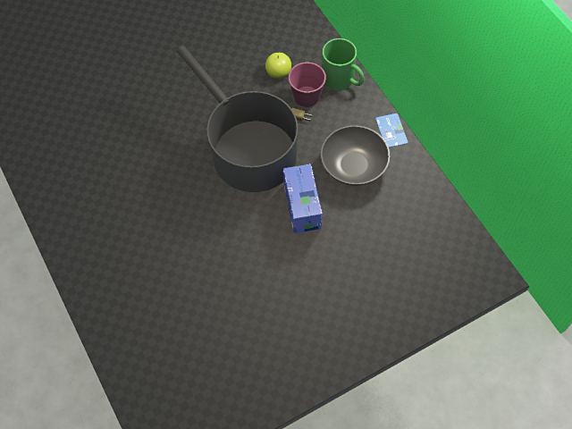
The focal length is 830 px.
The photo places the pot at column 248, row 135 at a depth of 1.96 m.
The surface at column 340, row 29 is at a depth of 2.96 m.
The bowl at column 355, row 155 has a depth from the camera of 1.93 m.
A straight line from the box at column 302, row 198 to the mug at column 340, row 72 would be 0.35 m long.
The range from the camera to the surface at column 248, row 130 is 1.96 m.
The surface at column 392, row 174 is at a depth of 1.91 m.
